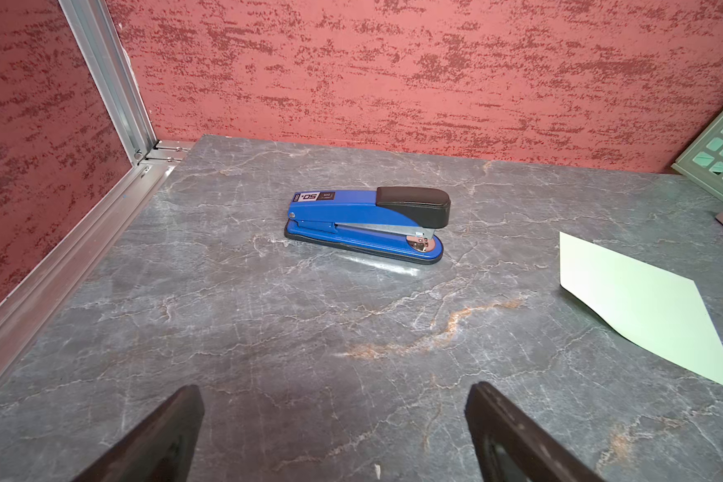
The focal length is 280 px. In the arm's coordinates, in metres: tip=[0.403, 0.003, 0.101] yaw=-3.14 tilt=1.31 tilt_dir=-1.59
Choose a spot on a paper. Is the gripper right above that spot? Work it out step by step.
Paper: at (646, 300)
Spot straight below the gripper: (322, 464)
Gap right in the image ≈ 0.295 m
Gap up in the image ≈ 0.118 m
Image right, in the arm's axes = (cos(yaw), sin(yaw)) = (cos(-3.14), sin(-3.14)) = (-1.000, -0.002)
Image up, in the arm's axes = (-sin(yaw), cos(yaw)) = (0.002, -1.000)
Move = gap right * image right + gap up * image up = 0.295 * (-1.000, -0.002) + 0.118 * (0.002, -1.000) = (-0.295, -0.119) m
New position = tip + move = (0.403, 0.003) + (-0.295, -0.119) = (0.108, -0.116) m
Length of the move = sqrt((-0.295)^2 + (-0.119)^2) = 0.318 m
Lined up (within 0.02 m)? 0.318 >= 0.02, so no
